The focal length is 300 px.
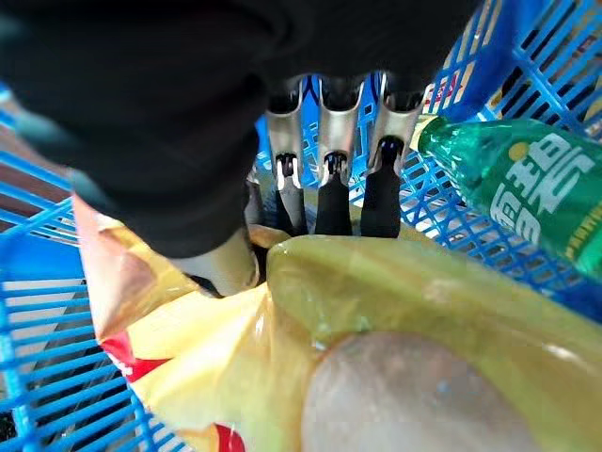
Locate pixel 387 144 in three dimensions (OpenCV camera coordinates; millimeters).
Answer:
(39, -37, 115)

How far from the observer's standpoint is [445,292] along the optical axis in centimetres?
9.7

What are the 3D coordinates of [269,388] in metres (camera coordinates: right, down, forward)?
(-0.007, 0.056, 0.113)

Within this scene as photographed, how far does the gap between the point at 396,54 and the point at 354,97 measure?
0.146ft

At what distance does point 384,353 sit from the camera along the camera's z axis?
0.100 m

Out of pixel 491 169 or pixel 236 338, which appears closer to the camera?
pixel 236 338

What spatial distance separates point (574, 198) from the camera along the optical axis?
142 millimetres

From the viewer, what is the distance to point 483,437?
8.3cm

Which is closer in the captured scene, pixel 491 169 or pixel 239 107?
pixel 239 107

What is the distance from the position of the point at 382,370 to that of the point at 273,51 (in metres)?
0.095

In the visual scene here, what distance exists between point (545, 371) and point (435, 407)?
0.104 feet

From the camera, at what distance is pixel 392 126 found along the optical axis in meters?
0.111

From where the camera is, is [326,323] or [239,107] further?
[326,323]

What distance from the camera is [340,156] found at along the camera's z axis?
126 millimetres

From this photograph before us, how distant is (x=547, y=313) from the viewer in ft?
0.302

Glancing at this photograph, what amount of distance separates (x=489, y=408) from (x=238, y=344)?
0.085 meters

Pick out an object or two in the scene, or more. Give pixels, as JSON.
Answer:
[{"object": "green packet", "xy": [527, 187]}, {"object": "yellow chip bag", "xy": [376, 310]}]

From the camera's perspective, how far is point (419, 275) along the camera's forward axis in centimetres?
10.0
